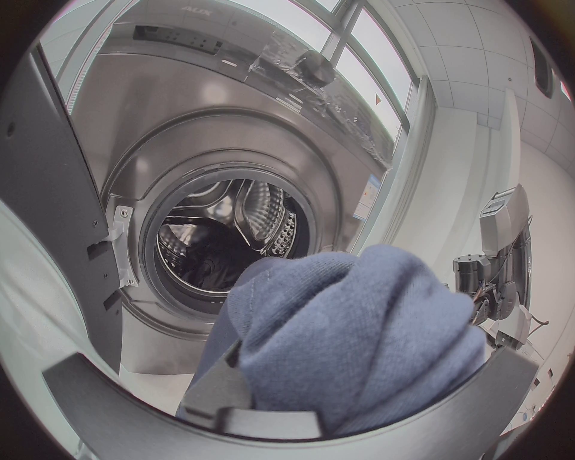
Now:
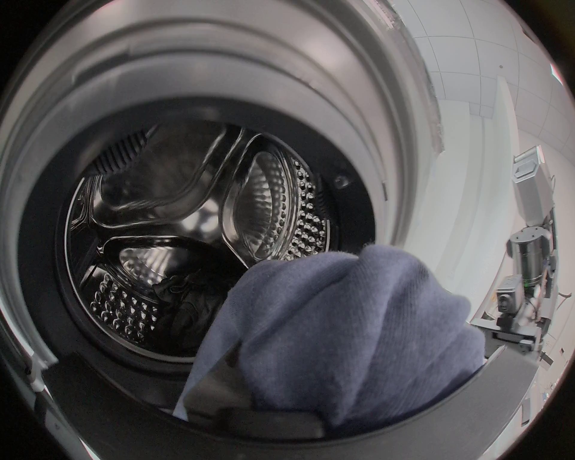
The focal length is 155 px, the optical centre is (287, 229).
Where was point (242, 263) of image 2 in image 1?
[246, 242]
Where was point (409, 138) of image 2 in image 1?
[329, 171]
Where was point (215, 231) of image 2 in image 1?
[229, 218]
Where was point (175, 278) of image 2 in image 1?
[201, 244]
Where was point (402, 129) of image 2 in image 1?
[321, 169]
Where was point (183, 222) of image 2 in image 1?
[208, 209]
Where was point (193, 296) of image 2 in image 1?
[212, 256]
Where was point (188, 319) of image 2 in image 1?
[208, 268]
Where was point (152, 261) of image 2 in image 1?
[183, 235]
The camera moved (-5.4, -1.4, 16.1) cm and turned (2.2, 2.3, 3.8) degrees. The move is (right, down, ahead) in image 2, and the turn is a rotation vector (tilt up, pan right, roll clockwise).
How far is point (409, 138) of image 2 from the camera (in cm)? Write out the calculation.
In image 1: (329, 171)
Lens distortion: too large to triangulate
Depth ~ 10.4 cm
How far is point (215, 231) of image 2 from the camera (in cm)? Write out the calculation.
In image 1: (229, 218)
Lens distortion: small
Corrected for the turn = (229, 218) rotated by (-2.2, -2.3, -3.8) degrees = (221, 228)
Parallax in x = 221 - 215 = 6 px, too small to triangulate
Depth ~ 31.4 cm
